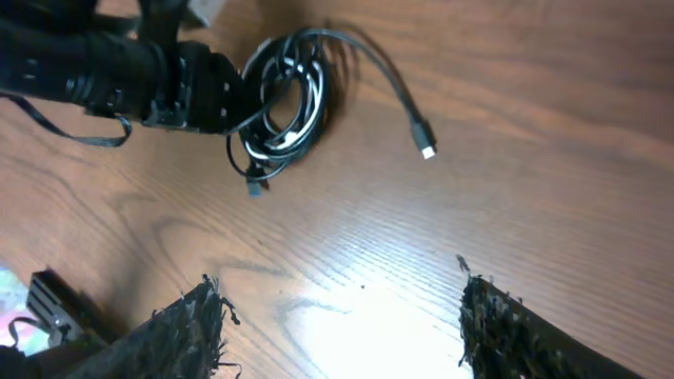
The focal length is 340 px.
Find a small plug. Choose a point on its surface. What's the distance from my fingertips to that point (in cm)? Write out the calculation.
Where the fingertips would meet: at (333, 313), depth: about 9.5 cm
Small plug: at (422, 133), depth: about 27.6 cm
Ahead = object depth - fingertip depth = 27.6 - 9.5 = 18.1 cm
Right of the fingertips: about 7.2 cm
Down from the fingertips: about -7.9 cm
Total distance = sqrt(ahead^2 + right^2 + down^2) = sqrt(18.1^2 + 7.2^2 + (-7.9)^2) = 21.0 cm
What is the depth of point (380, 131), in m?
0.296
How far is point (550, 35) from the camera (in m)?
0.239
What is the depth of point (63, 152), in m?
0.549
